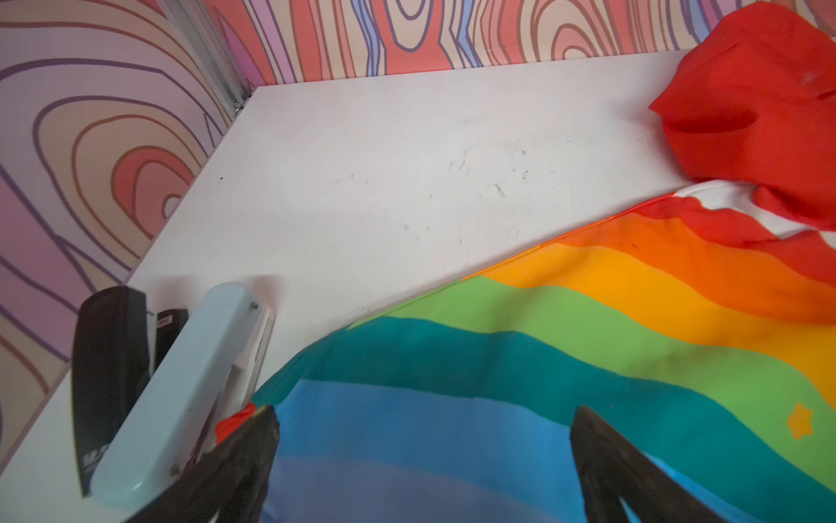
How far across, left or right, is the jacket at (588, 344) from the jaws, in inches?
3.6 inches to the right
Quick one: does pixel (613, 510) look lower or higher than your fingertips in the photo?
lower
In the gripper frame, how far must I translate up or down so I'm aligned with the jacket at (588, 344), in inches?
0.9 inches down
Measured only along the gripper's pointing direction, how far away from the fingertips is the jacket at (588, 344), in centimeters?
~5.8 centimeters
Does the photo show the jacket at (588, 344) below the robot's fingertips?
no
